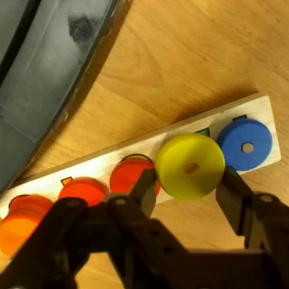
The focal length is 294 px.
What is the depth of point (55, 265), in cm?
8.7
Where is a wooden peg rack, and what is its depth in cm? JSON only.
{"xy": [99, 169], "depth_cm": 21.7}
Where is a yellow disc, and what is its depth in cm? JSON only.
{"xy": [180, 164], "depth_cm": 15.1}
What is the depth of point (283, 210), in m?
0.119
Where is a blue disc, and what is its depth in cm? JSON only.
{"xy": [238, 141], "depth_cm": 20.0}
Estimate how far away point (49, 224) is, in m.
0.107
